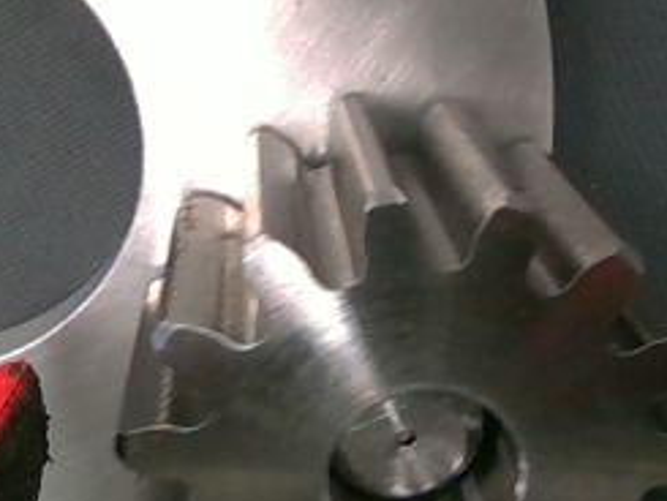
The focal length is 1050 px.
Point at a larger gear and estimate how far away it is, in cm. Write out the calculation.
Pixel: (393, 426)
Opposite edges: (146, 332), (660, 486)
Size in the image = √((660 − 146)² + (486 − 332)²) = 537 px
Actual size ≈ 4.5 cm
Distance = focal length × actual size / size in the image = 1050 × 4.5 / 537 = 8.8 cm
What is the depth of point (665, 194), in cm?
12.4
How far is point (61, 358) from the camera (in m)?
0.116
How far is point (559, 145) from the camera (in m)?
0.121
